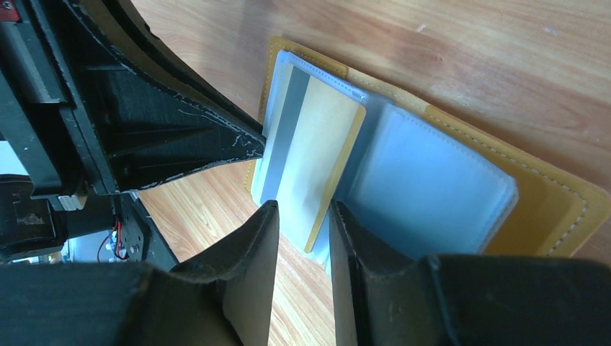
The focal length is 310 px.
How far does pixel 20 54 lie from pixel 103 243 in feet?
1.463

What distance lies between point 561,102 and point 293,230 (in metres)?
0.123

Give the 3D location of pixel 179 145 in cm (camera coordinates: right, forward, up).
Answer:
(-6.4, 16.0, 1.4)

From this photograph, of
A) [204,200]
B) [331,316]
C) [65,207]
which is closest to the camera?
[65,207]

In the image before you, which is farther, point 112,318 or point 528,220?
point 528,220

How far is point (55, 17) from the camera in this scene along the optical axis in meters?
0.103

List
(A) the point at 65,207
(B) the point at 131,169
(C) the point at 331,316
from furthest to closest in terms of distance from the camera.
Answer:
(C) the point at 331,316
(B) the point at 131,169
(A) the point at 65,207

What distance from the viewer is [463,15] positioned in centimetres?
11.1

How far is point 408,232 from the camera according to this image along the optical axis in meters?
0.116

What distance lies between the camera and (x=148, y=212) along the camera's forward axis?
1.187 ft

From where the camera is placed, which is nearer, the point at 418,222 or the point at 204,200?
the point at 418,222

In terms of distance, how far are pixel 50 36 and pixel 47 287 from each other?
0.350ft

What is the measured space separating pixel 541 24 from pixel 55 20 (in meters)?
0.158

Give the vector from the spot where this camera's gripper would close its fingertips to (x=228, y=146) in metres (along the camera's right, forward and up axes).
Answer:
(-0.034, 0.020, 0.031)

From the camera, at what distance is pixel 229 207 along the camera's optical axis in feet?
0.782

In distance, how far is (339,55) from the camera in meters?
0.150

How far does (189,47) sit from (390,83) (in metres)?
0.181

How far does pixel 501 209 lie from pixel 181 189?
0.265 meters

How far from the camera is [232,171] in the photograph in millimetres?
229

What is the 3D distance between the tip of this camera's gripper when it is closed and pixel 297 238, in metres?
0.024

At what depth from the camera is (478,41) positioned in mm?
109

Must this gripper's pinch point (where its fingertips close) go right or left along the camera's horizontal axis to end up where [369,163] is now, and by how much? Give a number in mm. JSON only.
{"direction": "right", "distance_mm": 34}

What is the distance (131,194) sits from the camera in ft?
1.287

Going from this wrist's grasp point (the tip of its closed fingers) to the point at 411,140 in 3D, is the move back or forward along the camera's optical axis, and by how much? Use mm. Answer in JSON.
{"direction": "back", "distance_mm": 36}

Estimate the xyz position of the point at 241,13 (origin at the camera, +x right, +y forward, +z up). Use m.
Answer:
(-0.039, 0.197, 0.101)

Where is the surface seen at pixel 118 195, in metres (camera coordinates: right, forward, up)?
(-0.238, 0.398, -0.032)
